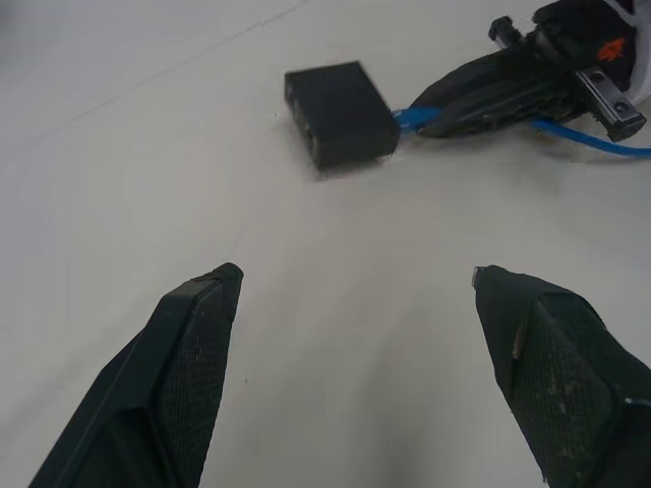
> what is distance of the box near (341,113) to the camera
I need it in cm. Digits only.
20.3
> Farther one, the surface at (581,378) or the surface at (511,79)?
surface at (511,79)
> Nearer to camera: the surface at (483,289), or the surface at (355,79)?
surface at (483,289)
